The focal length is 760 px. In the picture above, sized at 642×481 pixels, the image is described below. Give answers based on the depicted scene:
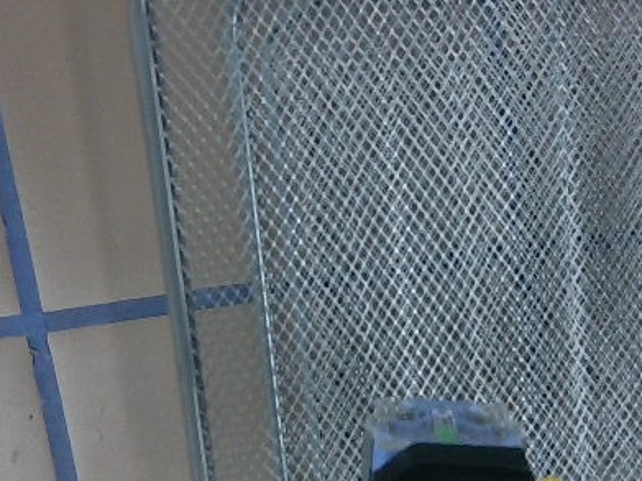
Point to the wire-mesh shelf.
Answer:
(526, 186)

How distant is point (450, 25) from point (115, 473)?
0.268 metres

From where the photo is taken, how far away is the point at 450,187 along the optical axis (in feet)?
1.109

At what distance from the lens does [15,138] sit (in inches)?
14.49

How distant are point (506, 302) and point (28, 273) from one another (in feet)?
0.737

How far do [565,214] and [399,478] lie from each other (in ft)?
0.706

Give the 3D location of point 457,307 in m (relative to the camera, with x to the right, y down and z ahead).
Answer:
(0.062, 0.031, 0.345)

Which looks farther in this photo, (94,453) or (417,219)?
(94,453)

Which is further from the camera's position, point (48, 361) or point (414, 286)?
point (48, 361)

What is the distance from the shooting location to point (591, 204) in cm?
33.5

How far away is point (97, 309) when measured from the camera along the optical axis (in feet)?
1.239

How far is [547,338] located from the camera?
34.3 cm

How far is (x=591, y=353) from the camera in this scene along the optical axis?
34.2 cm

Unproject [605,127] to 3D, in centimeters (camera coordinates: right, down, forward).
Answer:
(12.6, -5.1, 33.0)

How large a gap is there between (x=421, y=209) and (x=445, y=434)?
181 mm

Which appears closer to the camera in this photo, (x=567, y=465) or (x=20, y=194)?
(x=567, y=465)

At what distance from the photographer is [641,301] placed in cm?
33.8

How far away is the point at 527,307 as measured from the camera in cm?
34.2
